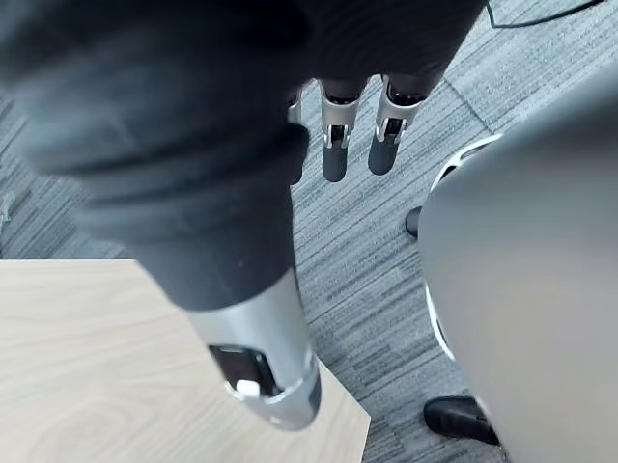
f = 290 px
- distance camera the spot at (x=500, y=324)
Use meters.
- I'd say 0.077 meters.
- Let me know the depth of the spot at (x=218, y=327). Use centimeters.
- Close to 6.3 centimeters.
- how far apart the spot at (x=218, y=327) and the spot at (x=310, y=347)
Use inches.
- They're about 1.1 inches apart.
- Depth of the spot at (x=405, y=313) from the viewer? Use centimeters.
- About 56.9 centimeters from the camera.
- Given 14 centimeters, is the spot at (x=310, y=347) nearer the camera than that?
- yes
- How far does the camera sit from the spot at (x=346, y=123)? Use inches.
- 6.3 inches from the camera.
